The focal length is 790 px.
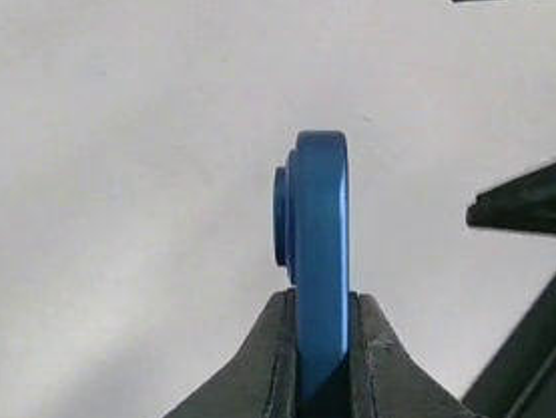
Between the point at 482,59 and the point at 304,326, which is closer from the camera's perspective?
the point at 304,326

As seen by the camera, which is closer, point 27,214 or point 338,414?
point 338,414

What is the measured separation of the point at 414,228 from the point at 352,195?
4.7 cm

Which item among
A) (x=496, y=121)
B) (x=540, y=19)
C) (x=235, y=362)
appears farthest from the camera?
(x=540, y=19)

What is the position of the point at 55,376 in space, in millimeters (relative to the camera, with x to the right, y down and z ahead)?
(-119, 90, 431)

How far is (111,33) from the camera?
1.640 feet

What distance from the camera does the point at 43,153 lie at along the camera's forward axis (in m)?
0.466

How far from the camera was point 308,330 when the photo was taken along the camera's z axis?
113mm

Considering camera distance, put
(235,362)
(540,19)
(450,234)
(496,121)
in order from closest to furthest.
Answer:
(235,362), (450,234), (496,121), (540,19)

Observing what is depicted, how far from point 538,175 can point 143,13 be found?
34.9 centimetres

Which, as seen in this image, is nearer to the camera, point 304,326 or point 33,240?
point 304,326

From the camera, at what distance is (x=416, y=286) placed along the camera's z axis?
0.502 metres

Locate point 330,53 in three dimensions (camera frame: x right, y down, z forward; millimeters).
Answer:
(36, -106, 537)

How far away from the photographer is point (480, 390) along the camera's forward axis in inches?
19.50

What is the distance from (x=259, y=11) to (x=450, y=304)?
0.761ft

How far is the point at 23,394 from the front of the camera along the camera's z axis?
0.425 metres

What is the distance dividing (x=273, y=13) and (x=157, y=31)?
8.1 cm

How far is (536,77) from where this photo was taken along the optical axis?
1.897ft

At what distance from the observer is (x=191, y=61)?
508 mm

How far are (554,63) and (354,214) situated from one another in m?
0.214

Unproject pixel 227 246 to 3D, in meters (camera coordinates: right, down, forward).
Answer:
(-0.029, 0.022, 0.478)

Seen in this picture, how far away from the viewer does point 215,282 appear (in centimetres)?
47.0
